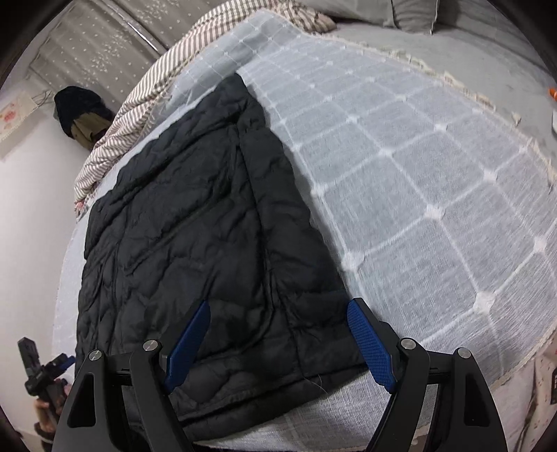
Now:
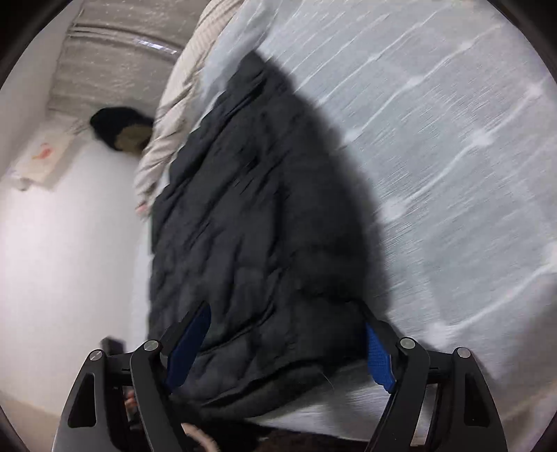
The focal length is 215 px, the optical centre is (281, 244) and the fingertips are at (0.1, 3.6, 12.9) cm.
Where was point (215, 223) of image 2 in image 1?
[174, 246]
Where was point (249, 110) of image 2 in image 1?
[222, 135]
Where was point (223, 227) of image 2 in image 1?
[185, 252]
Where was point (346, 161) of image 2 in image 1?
[315, 210]
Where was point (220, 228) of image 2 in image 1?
[181, 253]
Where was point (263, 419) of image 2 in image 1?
[219, 441]
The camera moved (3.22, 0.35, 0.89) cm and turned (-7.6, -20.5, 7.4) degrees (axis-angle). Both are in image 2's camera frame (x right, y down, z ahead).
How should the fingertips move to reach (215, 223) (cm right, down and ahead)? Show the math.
Same point in image 1: (174, 246)
Lens distortion: too large to triangulate
Depth ≈ 20.2 cm
Right of the camera ≈ -6.4 cm
Down from the camera ≈ -2.1 cm
Offset = (right, down, depth) - fingertips = (-6.4, -2.1, 20.2) - (0.1, 3.6, 12.9) = (-6.5, -5.7, 7.3) cm
Between the fingers? no
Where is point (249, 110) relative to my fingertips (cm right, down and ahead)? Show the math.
Same point in image 1: (222, 135)
Lens distortion: too large to triangulate
Depth ≈ 24.5 cm
Right of the camera ≈ -4.3 cm
Down from the camera ≈ -18.0 cm
Offset = (right, down, depth) - fingertips = (-4.3, -18.0, 24.5) - (0.1, 3.6, 12.9) = (-4.4, -21.6, 11.6) cm
Between the fingers? no
